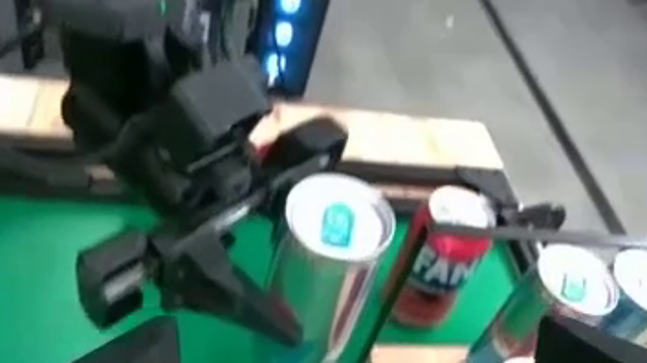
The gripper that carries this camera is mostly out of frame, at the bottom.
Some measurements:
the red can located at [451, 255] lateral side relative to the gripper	right
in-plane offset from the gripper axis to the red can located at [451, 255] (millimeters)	right 95; down 116
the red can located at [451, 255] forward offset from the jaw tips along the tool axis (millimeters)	337
